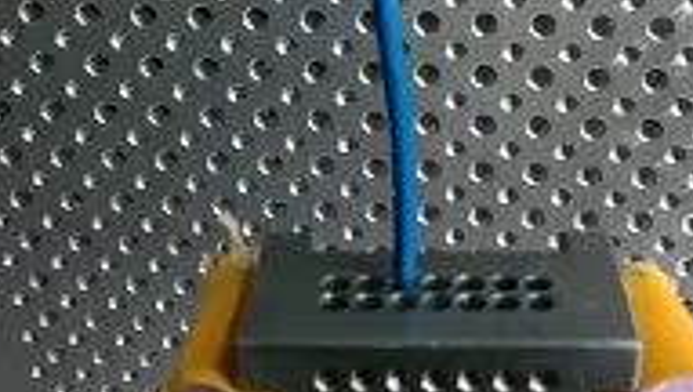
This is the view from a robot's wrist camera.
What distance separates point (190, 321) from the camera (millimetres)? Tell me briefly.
Maybe 468 millimeters.
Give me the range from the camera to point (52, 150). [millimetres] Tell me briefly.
426 millimeters or so.
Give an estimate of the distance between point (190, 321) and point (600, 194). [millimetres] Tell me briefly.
181 millimeters
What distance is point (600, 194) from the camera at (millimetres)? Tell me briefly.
403 millimeters.
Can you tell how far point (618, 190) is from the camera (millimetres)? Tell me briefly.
The depth is 402 millimeters.
